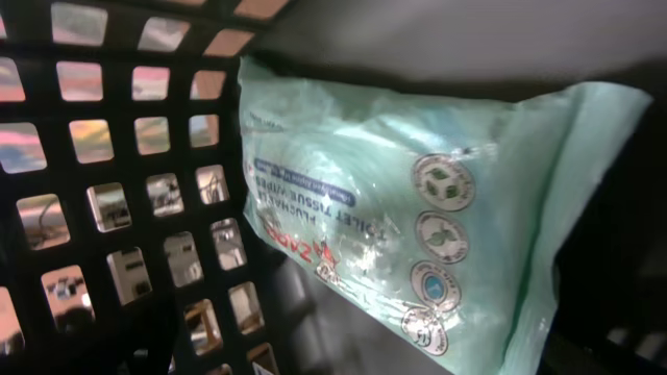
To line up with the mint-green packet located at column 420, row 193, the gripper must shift right.
